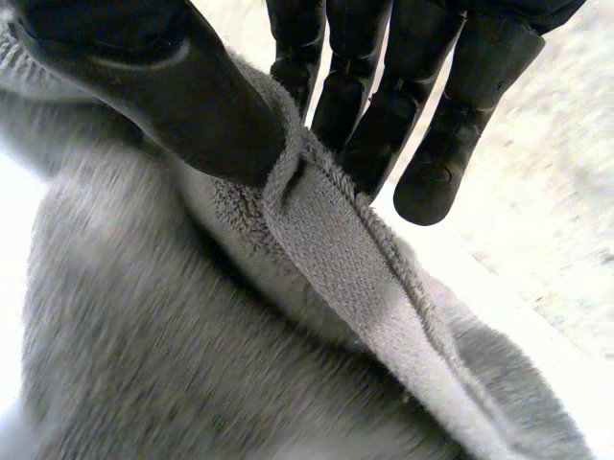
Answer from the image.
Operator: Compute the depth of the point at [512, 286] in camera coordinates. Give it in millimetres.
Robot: 492 millimetres
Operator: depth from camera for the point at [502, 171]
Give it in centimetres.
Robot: 48.2 centimetres
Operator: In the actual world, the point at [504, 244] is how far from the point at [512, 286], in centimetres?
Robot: 5.5 centimetres
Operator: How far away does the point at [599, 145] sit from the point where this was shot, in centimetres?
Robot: 42.9 centimetres
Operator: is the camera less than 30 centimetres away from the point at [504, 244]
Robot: no
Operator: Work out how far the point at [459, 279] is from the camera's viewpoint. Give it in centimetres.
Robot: 42.5 centimetres
